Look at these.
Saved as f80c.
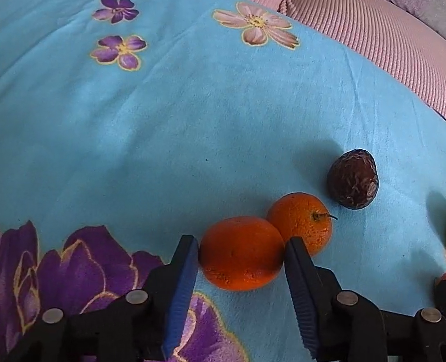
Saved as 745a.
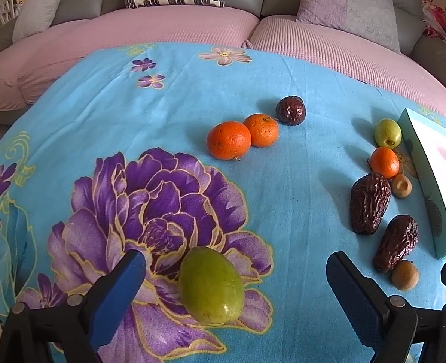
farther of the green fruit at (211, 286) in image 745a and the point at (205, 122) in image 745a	the point at (205, 122) in image 745a
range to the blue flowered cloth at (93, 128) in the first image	15 centimetres
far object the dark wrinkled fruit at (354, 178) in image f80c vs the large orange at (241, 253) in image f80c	the dark wrinkled fruit
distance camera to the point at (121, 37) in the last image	45 centimetres
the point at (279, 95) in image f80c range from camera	21 centimetres
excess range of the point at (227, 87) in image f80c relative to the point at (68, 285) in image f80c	9 centimetres
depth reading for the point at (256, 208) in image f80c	16 centimetres
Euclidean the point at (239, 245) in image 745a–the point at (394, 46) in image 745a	89 centimetres
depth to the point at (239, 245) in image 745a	16 centimetres
